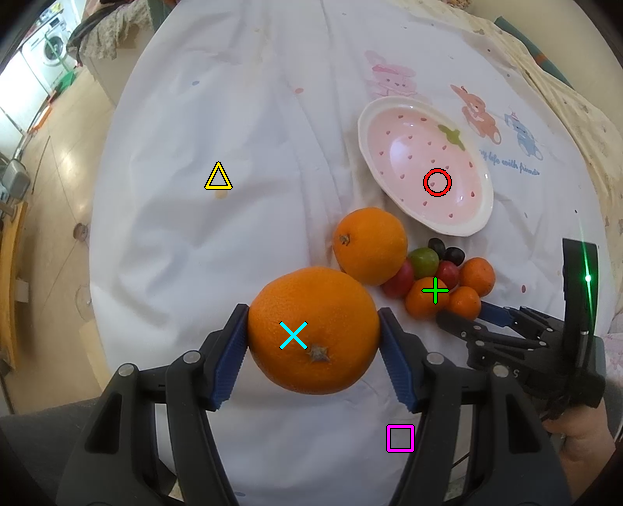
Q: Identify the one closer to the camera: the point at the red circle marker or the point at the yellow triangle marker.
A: the point at the yellow triangle marker
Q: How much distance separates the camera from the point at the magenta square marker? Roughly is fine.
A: 16 centimetres
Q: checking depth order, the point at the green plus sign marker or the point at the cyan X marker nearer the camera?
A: the point at the cyan X marker
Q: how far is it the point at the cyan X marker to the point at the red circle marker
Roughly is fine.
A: 26 centimetres
